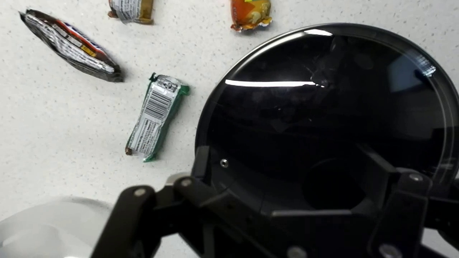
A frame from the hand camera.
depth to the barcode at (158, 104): 32.1 cm.
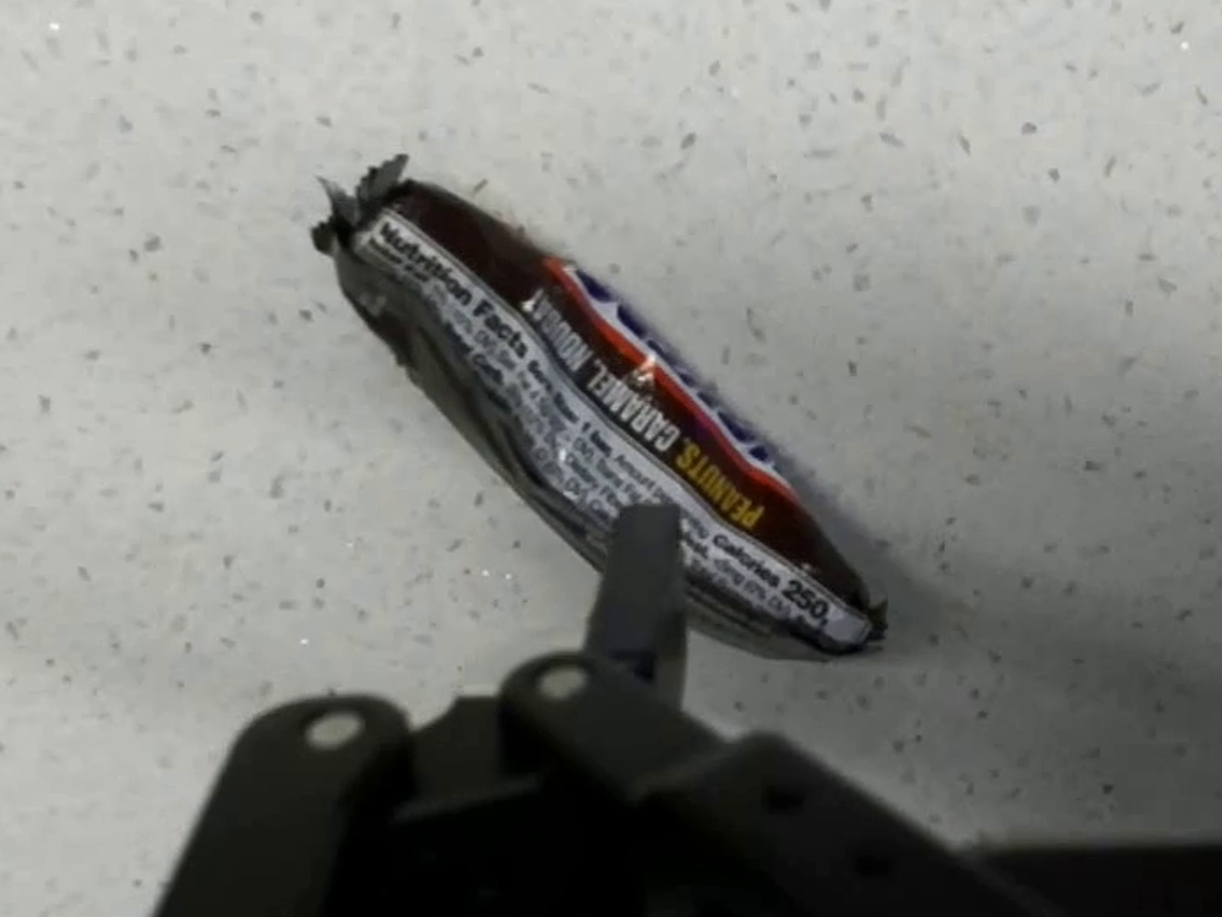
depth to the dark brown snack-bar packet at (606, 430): 23.4 cm.
